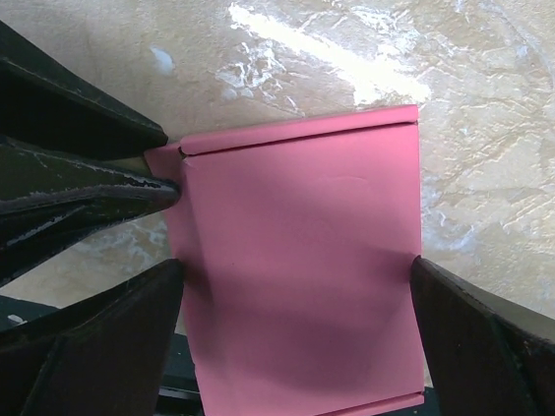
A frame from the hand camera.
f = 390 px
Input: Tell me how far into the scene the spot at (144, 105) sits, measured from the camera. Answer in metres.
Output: 0.146
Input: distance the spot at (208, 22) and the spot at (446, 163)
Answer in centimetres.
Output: 11.0
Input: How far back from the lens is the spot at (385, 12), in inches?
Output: 5.7
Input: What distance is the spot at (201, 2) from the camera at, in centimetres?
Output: 13.9
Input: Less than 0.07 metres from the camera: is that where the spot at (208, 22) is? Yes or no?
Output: No.
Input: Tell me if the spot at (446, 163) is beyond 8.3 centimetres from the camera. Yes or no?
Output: Yes.
